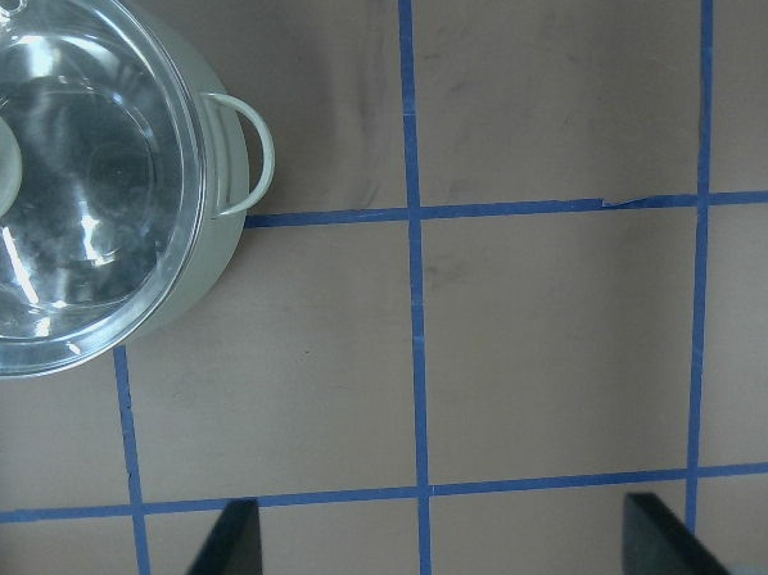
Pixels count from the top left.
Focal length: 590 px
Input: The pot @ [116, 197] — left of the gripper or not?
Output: Yep
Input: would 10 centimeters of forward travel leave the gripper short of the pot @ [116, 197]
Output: Yep
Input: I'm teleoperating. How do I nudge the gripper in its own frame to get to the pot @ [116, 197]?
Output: 21.0 centimeters to the left, 10.0 centimeters up, 27.4 centimeters forward
